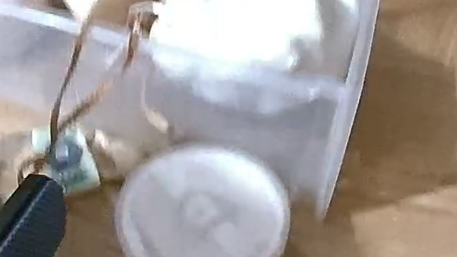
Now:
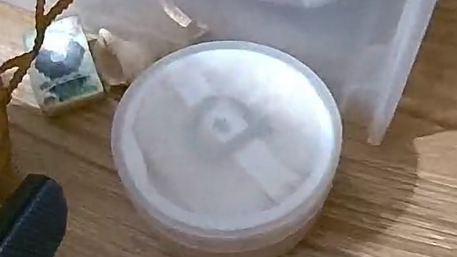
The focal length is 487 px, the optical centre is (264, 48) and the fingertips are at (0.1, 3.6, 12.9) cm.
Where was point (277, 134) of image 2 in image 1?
[241, 217]
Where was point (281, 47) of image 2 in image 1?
[243, 147]
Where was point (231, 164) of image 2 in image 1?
[207, 240]
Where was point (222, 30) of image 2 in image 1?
[195, 134]
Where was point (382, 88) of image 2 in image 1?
[321, 179]
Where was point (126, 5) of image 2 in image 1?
[115, 110]
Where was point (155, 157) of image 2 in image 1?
[148, 234]
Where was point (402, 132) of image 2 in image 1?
[341, 209]
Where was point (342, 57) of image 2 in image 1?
[290, 155]
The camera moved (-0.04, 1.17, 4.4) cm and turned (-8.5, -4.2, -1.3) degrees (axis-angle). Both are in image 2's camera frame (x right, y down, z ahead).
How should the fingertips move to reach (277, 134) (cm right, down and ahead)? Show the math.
Same point in image 1: (241, 217)
Lens distortion: small
Without the rotation = (241, 217) rotated by (8.5, 4.2, 1.3) degrees = (274, 139)
Shift in y = 139 − 134 = 5 px, too small to triangulate
Depth by eye ≈ 13.1 cm
Right of the camera = (x − centre x) × depth ÷ focal length = (277 − 264) × 13.1 ÷ 487 = 0.3 cm
Down from the camera = (y − centre y) × depth ÷ focal length = (134 − 48) × 13.1 ÷ 487 = 2.3 cm
Offset = (right, down, depth) − fingertips = (0.3, 2.3, 13.1) − (0.1, 3.6, 12.9) = (0.2, -1.3, 0.2) cm
Between the fingers? maybe
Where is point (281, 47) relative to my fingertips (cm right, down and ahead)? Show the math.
Same point in image 1: (243, 147)
Lens distortion: too large to triangulate
Depth by eye ≈ 15.2 cm
Right of the camera = (x − centre x) × depth ÷ focal length = (281 − 264) × 15.2 ÷ 487 = 0.5 cm
Down from the camera = (y − centre y) × depth ÷ focal length = (47 − 48) × 15.2 ÷ 487 = 0.0 cm
Offset = (right, down, depth) − fingertips = (0.5, 0.0, 15.2) − (0.1, 3.6, 12.9) = (0.4, -3.6, 2.3) cm
Between the fingers? no
